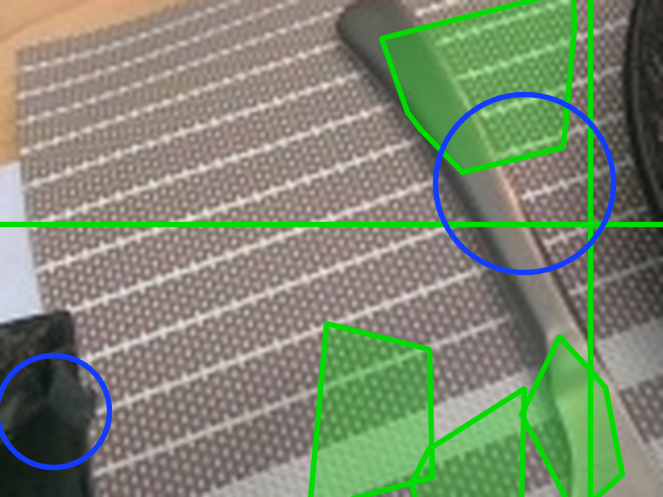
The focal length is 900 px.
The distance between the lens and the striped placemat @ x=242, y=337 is 18.6 cm.
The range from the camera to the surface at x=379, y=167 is 20.5 cm.
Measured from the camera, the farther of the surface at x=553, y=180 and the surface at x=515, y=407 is the surface at x=553, y=180.
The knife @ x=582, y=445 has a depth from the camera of 15.7 cm.
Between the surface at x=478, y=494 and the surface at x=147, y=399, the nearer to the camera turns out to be the surface at x=478, y=494.
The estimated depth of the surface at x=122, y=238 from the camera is 20.6 cm.
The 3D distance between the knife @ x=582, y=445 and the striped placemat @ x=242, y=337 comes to 7.2 cm.
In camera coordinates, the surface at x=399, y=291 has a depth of 18.5 cm.
